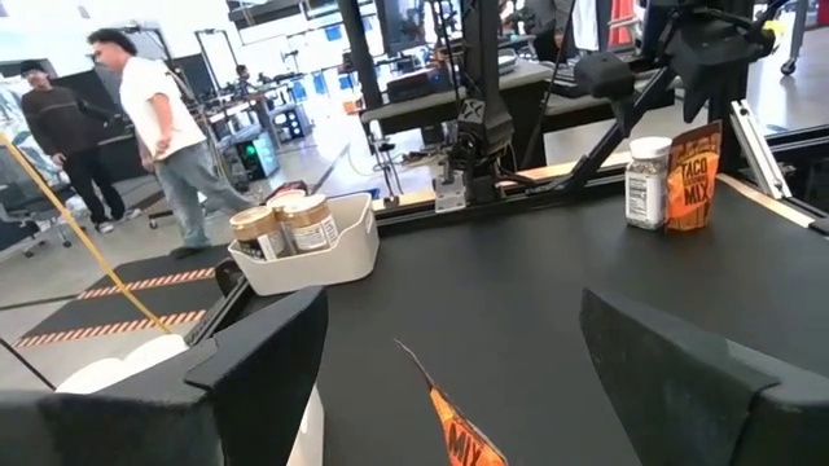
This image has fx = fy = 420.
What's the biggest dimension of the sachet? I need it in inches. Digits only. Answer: 4.7
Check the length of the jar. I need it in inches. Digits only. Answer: 4.4
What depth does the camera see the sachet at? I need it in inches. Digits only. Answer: 18.9
